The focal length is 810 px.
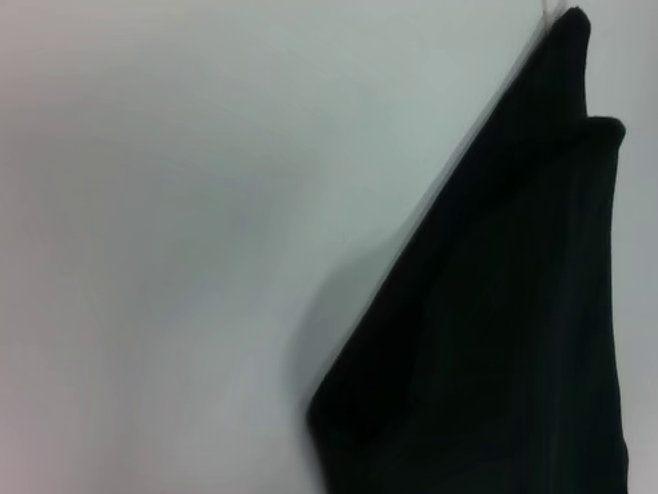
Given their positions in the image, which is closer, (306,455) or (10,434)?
(10,434)

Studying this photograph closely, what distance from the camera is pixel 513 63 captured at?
0.297 metres

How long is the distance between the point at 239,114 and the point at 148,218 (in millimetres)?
32

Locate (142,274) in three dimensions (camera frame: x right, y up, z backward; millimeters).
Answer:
(-32, -5, -140)

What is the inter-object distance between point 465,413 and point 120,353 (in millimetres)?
110

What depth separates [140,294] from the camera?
13.9cm

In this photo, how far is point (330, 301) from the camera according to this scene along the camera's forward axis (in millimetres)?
195

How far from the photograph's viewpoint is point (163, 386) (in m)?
0.146

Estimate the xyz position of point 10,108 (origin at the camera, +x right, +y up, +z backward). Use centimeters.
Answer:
(-4.5, 1.9, -11.5)

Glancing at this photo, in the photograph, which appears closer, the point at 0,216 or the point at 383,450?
the point at 0,216

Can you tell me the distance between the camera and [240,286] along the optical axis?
0.164 metres

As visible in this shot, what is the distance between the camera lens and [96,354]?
0.132 metres

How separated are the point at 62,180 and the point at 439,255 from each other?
134mm

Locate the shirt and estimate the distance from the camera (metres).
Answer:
(509,362), 0.228 metres

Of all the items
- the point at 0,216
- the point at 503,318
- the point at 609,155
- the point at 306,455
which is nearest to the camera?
the point at 0,216

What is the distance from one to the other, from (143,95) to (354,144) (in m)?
0.074

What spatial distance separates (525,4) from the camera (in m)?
0.303

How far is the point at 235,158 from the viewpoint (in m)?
0.160
